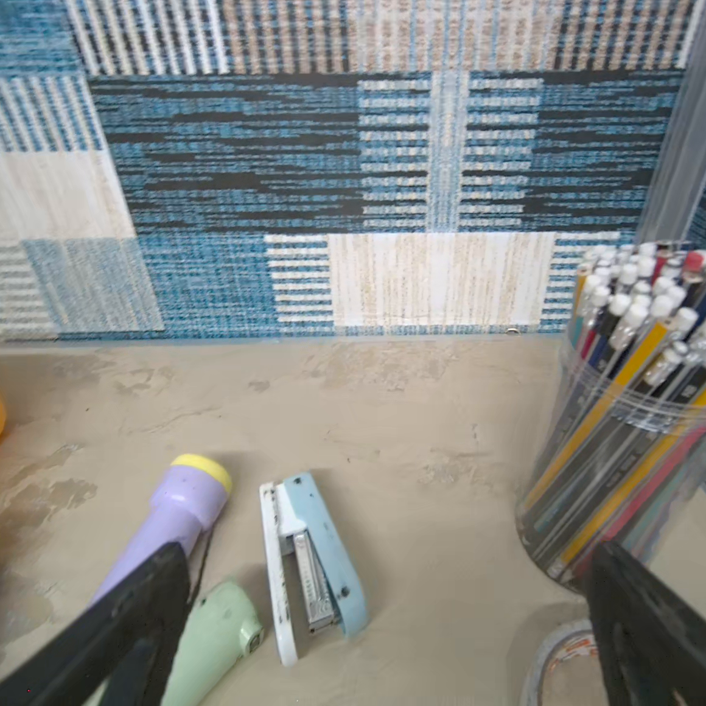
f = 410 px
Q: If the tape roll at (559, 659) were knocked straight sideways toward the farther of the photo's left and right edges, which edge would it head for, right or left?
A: Left
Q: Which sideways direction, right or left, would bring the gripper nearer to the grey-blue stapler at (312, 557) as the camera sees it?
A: Left
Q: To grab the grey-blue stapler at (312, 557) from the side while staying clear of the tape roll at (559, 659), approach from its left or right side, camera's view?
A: Left
